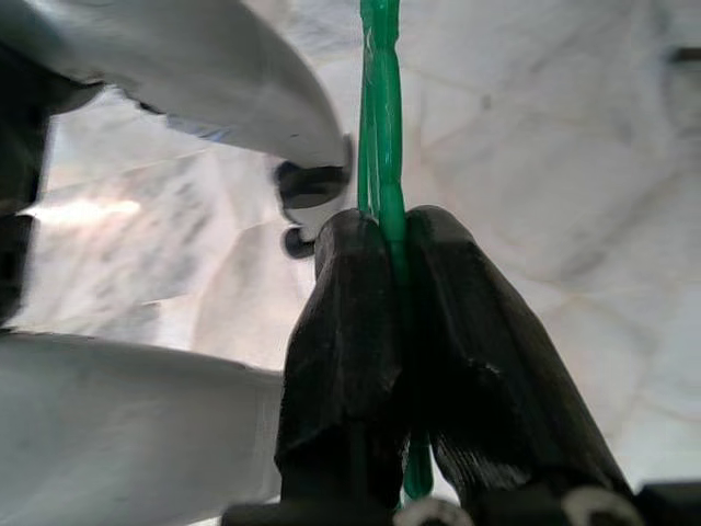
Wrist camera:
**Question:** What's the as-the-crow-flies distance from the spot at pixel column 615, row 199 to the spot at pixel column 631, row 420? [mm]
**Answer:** About 395 mm.

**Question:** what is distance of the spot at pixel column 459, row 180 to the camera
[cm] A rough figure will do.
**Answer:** 89 cm from the camera.

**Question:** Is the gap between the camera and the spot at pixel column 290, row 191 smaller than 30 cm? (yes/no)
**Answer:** no

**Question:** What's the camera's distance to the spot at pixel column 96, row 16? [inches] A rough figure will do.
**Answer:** The depth is 9 in.

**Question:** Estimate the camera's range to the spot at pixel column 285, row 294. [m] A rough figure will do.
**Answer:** Its depth is about 0.81 m.

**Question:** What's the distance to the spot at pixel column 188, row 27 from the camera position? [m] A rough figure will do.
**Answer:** Approximately 0.25 m.

